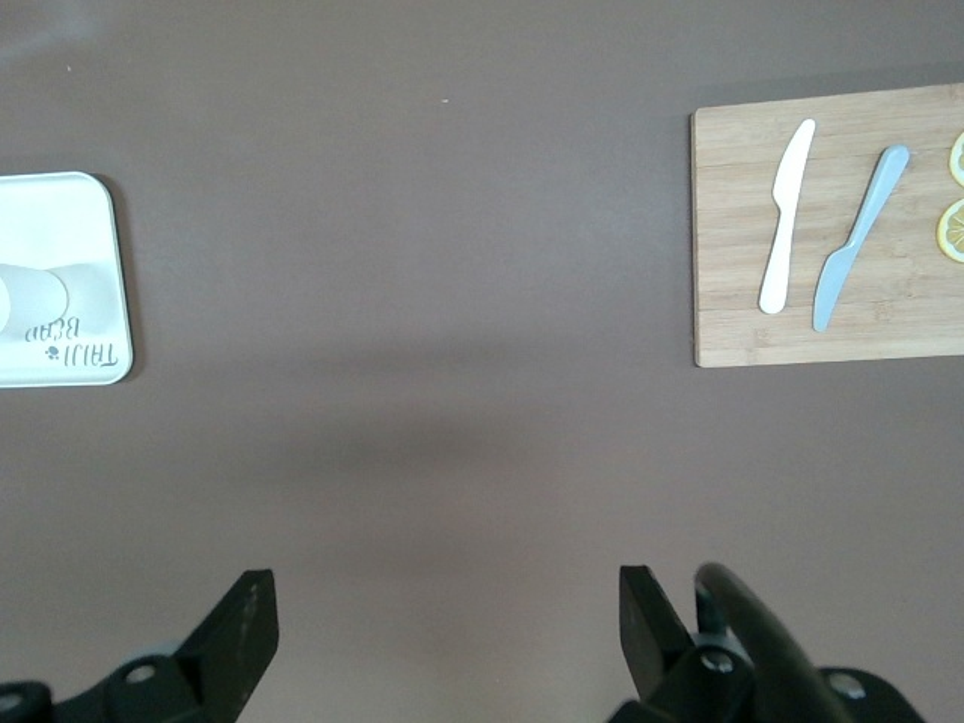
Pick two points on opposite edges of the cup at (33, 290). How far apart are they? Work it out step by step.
True size ≈ 5.8 cm
Edge pixels: (33, 268), (33, 326)
Size in pixels = 326 − 268 = 58 px
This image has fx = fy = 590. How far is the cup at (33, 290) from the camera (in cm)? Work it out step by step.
Distance from the camera = focal length × true size ÷ size in pixels = 590 × 5.8 ÷ 58 = 59.0 cm
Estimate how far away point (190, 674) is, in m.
0.11
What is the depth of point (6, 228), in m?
0.61
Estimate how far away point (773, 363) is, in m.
0.55
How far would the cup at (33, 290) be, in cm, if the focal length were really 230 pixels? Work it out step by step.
Distance from the camera = focal length × true size ÷ size in pixels = 230 × 5.8 ÷ 58 = 23.0 cm
